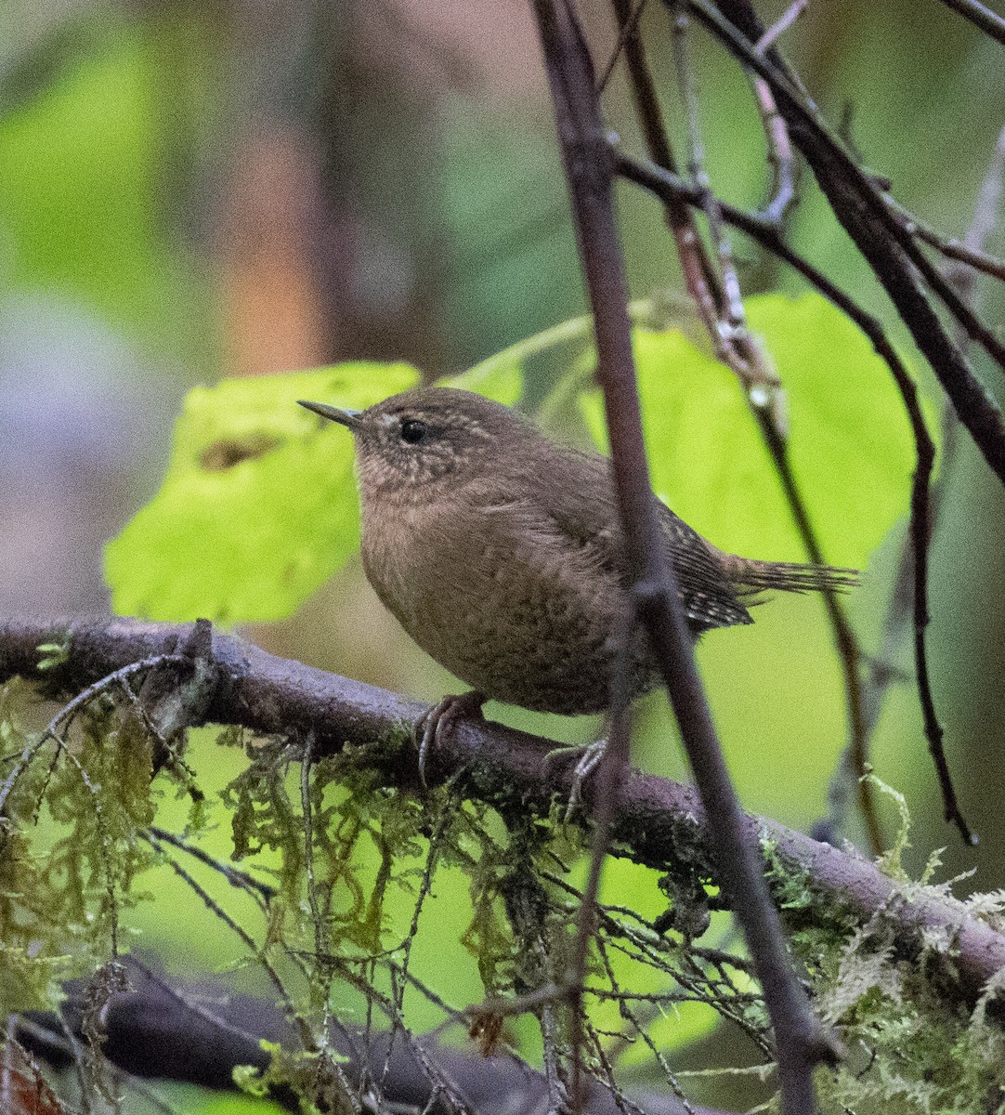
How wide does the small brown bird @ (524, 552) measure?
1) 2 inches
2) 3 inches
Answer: 1
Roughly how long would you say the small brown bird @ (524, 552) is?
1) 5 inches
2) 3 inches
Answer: 2
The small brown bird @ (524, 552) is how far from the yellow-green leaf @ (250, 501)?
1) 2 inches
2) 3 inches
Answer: 2
